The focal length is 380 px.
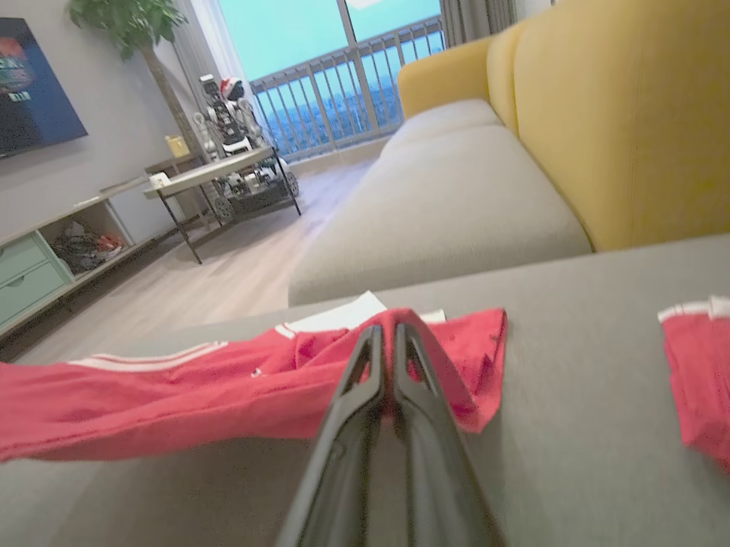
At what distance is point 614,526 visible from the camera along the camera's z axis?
0.18 meters

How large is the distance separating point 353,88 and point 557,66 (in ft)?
9.65

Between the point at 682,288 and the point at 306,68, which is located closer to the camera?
the point at 682,288

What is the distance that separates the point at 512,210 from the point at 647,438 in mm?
497

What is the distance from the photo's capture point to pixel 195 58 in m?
3.26

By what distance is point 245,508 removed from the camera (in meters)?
0.27

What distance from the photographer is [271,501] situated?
264mm

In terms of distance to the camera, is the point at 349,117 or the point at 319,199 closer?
the point at 319,199

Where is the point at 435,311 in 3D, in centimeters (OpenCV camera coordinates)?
(7.6, 4.1, 39.9)

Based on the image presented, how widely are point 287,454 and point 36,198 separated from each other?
2.59 meters

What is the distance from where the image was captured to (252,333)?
0.49 meters

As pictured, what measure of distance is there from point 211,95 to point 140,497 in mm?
2734

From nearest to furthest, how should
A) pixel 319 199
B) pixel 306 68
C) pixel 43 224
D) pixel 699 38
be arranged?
1. pixel 699 38
2. pixel 43 224
3. pixel 319 199
4. pixel 306 68

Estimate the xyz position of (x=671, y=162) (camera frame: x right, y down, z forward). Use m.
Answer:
(0.363, -0.132, 0.422)

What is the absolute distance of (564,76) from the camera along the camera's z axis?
612 millimetres

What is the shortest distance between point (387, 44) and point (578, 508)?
3.48m

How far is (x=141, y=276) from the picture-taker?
229.4 centimetres

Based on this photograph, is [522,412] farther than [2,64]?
No

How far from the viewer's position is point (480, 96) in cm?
221.6

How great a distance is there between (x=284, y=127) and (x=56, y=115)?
6.014 feet

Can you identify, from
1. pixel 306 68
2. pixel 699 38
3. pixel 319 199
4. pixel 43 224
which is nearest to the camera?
pixel 699 38

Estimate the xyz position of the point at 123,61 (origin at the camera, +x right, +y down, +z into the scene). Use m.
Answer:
(-1.722, -1.514, 2.719)

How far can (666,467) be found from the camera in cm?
19.8
